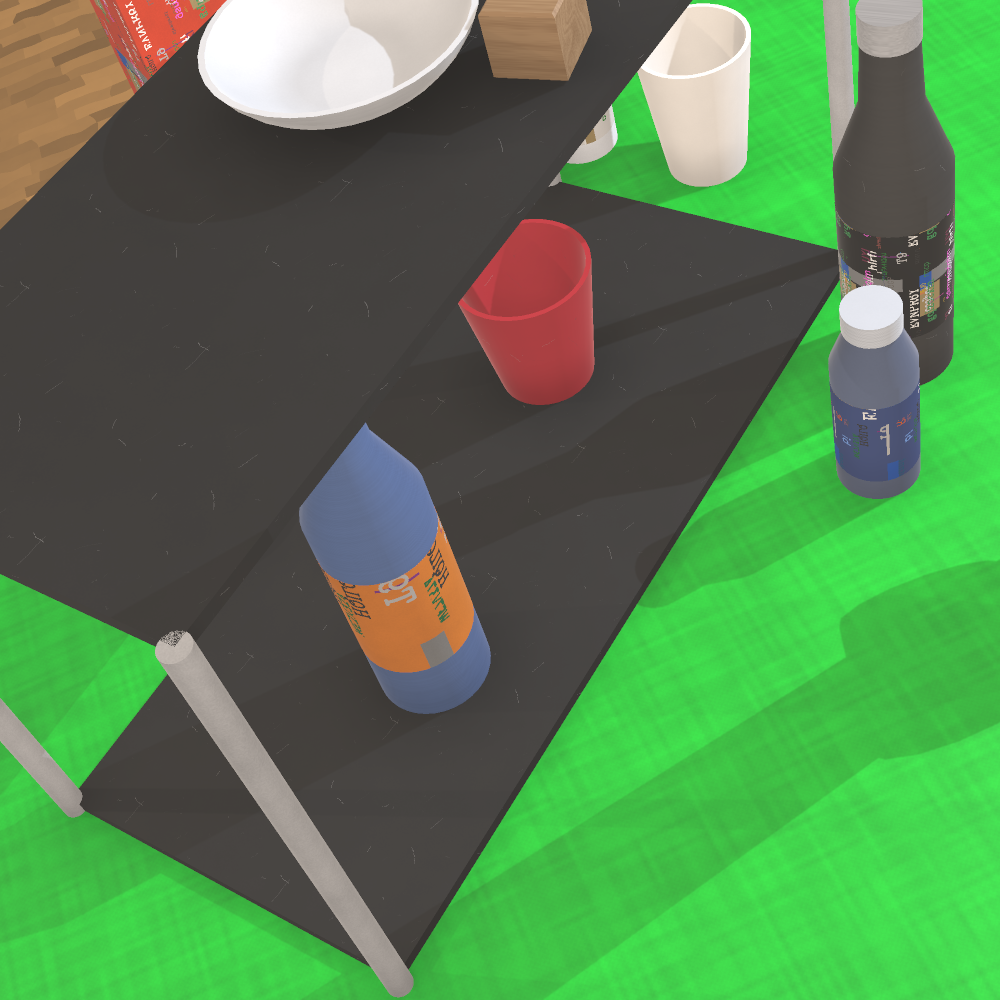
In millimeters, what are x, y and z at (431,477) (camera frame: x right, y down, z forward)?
(-39, -13, 921)

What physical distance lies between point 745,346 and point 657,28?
291 millimetres

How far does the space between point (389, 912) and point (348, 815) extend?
0.190ft

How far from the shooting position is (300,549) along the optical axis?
90.9cm

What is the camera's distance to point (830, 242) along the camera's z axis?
98.0 centimetres

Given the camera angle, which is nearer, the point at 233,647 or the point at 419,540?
the point at 419,540

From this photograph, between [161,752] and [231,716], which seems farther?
[161,752]

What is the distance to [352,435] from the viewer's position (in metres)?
0.57

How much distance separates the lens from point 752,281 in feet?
3.16

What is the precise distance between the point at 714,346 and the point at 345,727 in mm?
310

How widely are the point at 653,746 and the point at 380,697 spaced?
145mm

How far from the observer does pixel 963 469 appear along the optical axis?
856 millimetres

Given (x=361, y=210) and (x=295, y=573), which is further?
(x=295, y=573)

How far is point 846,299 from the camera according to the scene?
0.78 meters

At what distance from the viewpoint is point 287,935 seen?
2.531 feet

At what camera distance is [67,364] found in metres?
0.62

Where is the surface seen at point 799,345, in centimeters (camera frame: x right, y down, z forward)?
(17.3, -8.9, 93.4)
